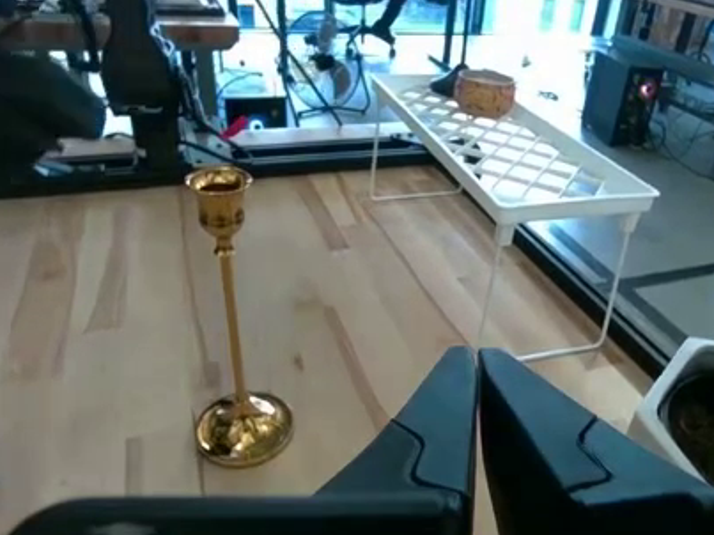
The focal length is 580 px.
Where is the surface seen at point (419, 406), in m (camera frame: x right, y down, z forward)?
(0.009, 0.019, 0.078)

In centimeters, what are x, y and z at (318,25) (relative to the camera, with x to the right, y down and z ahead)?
(-22.8, -149.2, 363.6)

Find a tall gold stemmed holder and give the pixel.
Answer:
[234, 319]

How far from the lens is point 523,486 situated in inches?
2.88

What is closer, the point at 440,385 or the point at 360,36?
the point at 440,385

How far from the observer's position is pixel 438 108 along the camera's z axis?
573 mm

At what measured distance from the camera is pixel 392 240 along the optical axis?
65.1 centimetres

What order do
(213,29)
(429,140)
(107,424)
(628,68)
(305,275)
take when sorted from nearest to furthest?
(107,424), (429,140), (305,275), (213,29), (628,68)

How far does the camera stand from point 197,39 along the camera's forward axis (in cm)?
162.9

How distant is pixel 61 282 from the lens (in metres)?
0.57

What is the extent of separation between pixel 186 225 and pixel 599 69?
133.20 inches

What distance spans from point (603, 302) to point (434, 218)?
24.3cm

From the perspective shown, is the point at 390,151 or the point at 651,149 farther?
the point at 651,149

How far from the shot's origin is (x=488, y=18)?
455.5 centimetres

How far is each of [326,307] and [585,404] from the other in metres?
0.24

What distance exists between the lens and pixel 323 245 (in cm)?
64.0

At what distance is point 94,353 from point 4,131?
0.726 feet

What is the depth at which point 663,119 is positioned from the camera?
3320mm
